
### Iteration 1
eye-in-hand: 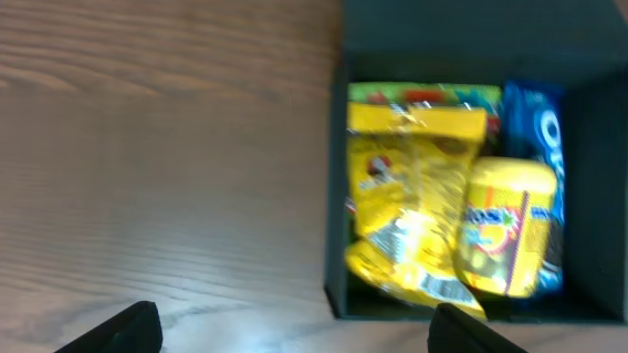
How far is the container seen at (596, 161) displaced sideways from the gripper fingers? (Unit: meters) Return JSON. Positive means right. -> {"right_m": 0.228}

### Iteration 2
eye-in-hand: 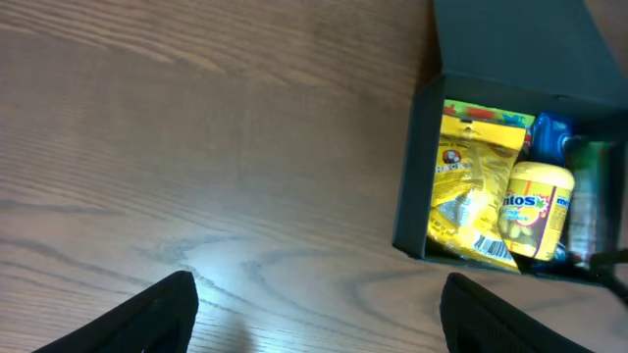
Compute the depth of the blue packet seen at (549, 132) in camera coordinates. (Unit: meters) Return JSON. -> {"answer_m": 0.352}
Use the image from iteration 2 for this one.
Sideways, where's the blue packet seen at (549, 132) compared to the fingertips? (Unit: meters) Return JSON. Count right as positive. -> {"right_m": 0.260}
